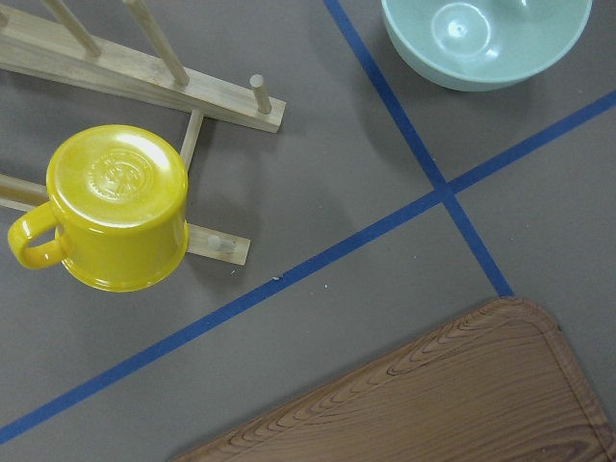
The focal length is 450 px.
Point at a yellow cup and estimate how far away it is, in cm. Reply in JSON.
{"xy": [114, 209], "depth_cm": 21.4}
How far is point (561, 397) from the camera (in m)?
0.289
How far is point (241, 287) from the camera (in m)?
0.317
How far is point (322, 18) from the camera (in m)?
0.338
